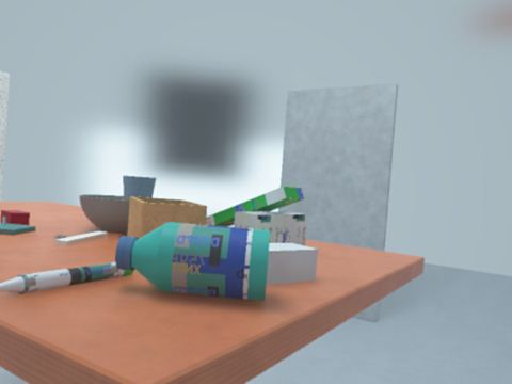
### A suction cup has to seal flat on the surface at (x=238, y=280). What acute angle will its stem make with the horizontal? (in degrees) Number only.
17

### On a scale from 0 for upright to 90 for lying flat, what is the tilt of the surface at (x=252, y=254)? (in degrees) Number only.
25

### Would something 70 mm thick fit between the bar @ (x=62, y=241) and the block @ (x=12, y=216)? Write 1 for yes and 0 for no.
1

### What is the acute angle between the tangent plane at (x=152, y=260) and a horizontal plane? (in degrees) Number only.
90

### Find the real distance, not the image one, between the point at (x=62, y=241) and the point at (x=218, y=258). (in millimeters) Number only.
313

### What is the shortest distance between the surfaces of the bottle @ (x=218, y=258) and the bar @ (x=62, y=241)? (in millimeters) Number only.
212

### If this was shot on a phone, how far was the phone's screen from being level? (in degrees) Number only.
89

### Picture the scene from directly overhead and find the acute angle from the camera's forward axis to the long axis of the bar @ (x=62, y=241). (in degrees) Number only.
7

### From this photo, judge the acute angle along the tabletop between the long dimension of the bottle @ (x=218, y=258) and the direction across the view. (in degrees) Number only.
1

